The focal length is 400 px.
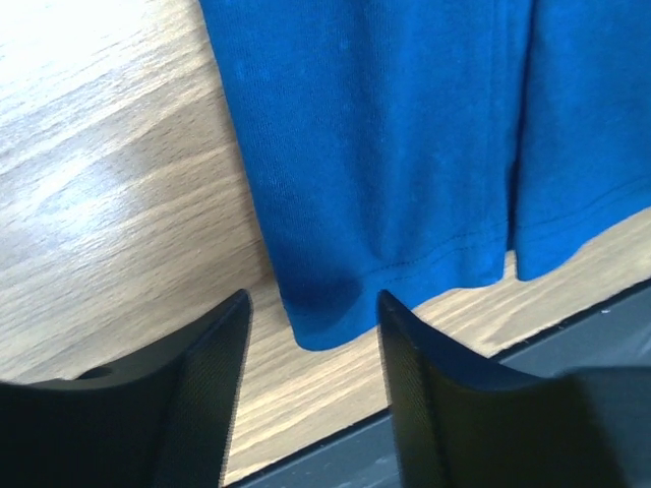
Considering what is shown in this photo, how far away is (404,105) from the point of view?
132 mm

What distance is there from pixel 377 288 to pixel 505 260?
5.8 centimetres

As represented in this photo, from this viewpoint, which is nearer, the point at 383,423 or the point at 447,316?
the point at 447,316

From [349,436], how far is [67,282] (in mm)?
175

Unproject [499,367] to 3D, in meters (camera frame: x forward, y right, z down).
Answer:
(0.077, 0.033, 0.023)

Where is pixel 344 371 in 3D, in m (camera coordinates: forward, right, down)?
(0.201, 0.008, 0.062)

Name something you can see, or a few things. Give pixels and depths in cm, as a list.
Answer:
- blue shirt (407, 154): 14.2 cm

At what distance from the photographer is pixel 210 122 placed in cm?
12.0

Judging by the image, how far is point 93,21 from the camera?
0.099m

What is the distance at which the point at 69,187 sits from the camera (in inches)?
4.65

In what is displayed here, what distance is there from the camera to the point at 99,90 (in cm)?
10.8

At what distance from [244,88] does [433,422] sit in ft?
0.324

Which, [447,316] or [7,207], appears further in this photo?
[447,316]

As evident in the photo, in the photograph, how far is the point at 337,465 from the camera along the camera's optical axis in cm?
24.7

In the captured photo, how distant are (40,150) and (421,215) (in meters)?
0.127

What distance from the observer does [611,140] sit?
16.3 centimetres

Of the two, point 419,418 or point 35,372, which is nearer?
point 419,418

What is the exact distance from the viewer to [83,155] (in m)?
0.115
